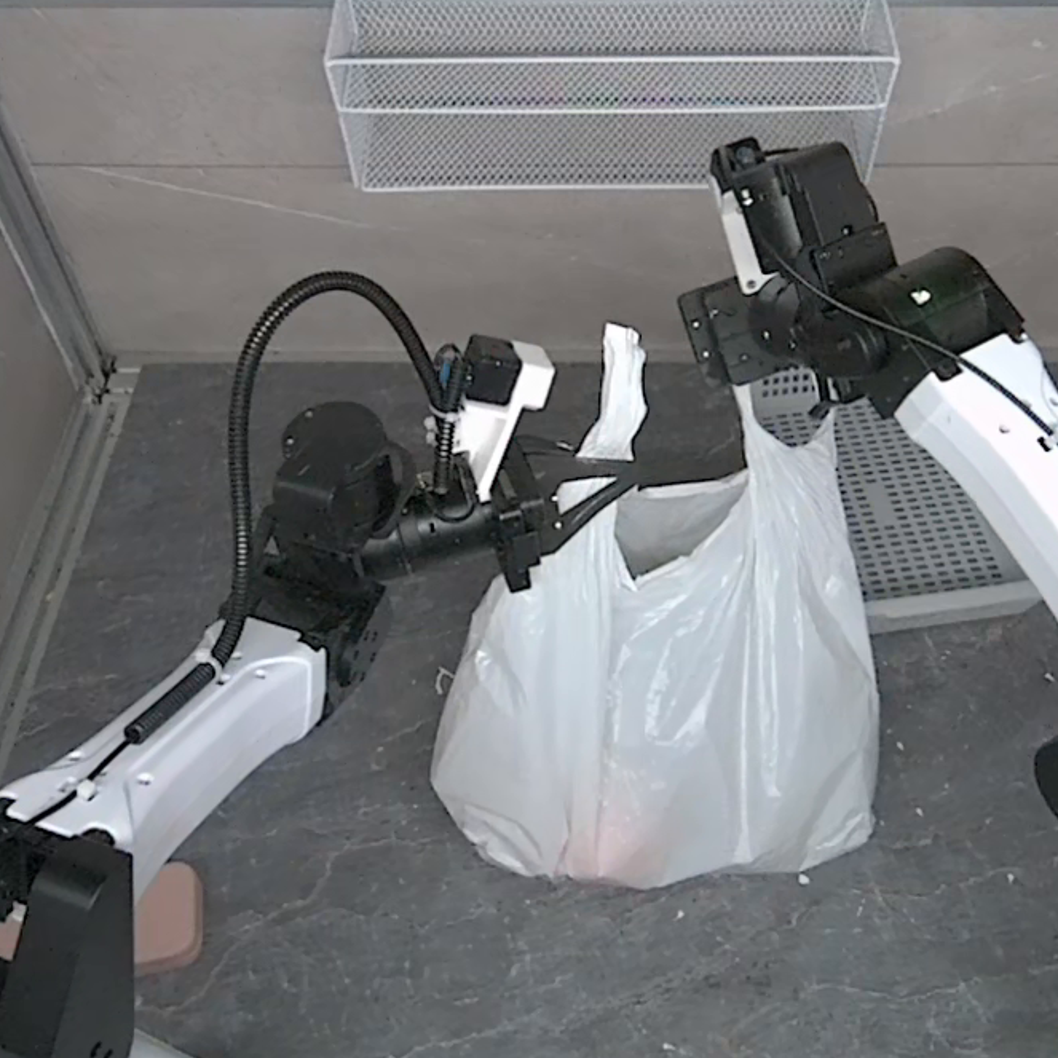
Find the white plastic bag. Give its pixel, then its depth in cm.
(675, 683), 82.0 cm
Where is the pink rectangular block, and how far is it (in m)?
(171, 905), 0.853 m
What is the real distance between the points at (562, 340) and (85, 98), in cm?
61.0
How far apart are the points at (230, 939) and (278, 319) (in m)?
0.524
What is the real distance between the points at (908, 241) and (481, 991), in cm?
77.9
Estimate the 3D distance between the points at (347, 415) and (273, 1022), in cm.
46.5
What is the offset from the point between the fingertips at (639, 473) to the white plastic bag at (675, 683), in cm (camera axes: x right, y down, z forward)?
2.9, 14.9, 7.8
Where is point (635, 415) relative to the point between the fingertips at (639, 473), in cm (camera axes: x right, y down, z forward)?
-0.3, -3.5, -3.8
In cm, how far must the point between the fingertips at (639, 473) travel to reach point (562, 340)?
10.9
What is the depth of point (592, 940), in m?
0.859
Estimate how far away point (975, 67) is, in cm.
101.6
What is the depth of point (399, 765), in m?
0.949
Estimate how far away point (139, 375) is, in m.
1.228
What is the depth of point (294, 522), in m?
0.637
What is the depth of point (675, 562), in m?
0.819
